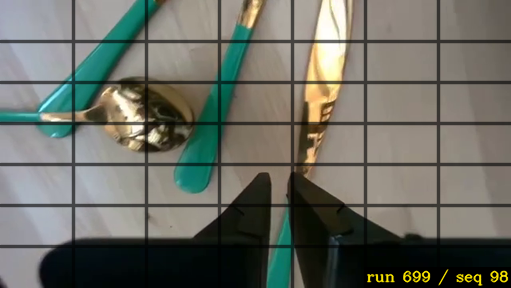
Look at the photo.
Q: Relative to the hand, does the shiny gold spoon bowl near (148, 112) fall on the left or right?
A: left
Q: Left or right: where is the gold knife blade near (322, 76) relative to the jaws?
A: right
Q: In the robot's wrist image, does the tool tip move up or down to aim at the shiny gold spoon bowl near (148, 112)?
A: up
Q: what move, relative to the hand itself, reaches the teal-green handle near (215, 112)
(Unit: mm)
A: 33 mm left, 19 mm up, 51 mm forward
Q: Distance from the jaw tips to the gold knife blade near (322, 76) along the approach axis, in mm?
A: 56 mm
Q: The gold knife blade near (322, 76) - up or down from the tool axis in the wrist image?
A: up
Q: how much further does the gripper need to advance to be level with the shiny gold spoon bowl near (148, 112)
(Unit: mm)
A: 35 mm
